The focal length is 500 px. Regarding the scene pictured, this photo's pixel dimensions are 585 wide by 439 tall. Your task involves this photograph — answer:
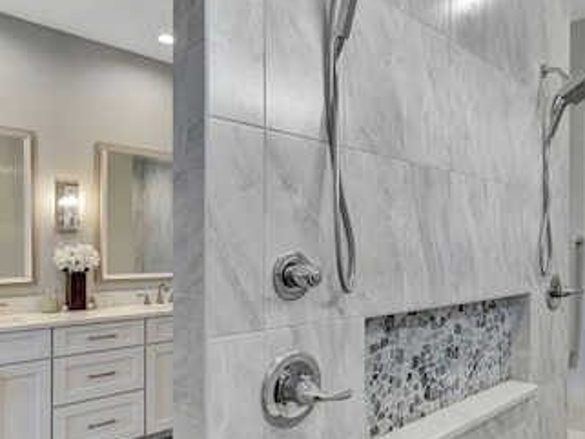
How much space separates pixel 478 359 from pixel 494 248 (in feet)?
1.47

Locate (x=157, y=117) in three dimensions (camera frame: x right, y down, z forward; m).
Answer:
(-1.04, -0.79, 4.16)

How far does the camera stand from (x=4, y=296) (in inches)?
132

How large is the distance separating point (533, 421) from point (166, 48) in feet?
11.4

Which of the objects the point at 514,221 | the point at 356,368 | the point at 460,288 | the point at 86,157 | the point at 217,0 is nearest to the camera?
the point at 217,0

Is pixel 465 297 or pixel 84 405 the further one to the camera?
pixel 84 405

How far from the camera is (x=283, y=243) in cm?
112

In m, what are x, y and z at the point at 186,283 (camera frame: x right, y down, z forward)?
(-0.21, 0.13, 1.03)

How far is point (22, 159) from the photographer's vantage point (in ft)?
11.4

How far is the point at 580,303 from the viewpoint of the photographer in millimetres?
2863

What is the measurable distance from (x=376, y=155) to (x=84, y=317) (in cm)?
247

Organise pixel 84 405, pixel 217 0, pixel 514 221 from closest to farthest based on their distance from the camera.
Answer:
pixel 217 0 < pixel 514 221 < pixel 84 405

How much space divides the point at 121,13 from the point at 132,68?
65 centimetres

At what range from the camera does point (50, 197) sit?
3.59 metres

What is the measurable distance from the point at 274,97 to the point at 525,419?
1.66 meters

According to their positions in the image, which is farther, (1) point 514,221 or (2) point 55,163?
(2) point 55,163

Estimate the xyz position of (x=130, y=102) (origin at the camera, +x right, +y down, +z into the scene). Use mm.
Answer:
(-1200, -869, 4012)

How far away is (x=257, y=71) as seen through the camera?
1.09 metres

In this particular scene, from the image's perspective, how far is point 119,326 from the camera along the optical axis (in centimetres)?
327

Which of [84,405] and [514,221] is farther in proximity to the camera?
[84,405]

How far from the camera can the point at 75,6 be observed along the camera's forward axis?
3333 millimetres

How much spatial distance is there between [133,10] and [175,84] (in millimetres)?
2624

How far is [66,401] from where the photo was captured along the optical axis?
3.03 m
